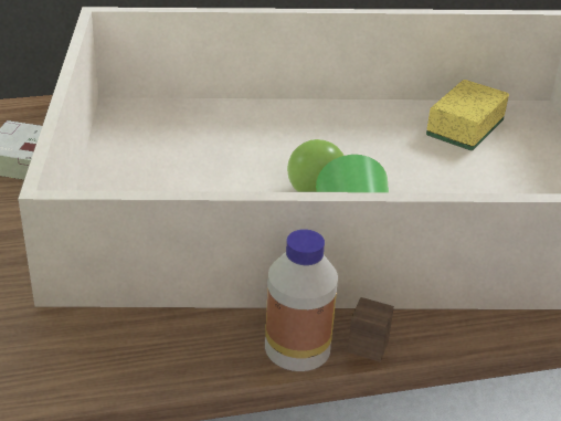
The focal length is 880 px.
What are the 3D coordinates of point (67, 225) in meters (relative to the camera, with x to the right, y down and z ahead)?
(-0.181, 0.013, 0.741)

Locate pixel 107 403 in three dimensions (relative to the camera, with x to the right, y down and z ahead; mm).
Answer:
(-139, 155, 706)

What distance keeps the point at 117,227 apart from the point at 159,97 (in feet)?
1.30

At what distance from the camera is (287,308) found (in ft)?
2.32

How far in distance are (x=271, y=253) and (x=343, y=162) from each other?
0.501ft

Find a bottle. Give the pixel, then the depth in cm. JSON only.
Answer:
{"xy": [300, 304], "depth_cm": 70.2}

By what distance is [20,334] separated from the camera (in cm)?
76.3

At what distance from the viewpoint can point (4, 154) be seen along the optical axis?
0.94 metres

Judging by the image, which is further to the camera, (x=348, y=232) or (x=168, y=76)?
(x=168, y=76)

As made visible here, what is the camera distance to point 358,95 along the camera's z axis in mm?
1123

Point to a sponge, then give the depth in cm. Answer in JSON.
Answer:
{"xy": [467, 114], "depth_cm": 102.9}

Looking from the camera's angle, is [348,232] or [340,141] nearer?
[348,232]

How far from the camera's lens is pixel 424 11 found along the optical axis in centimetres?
106.8

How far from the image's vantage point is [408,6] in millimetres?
1524

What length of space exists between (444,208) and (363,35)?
1.274 feet

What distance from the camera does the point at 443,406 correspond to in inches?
64.13

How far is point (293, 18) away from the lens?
3.463 ft

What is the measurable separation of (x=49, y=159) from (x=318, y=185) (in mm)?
270
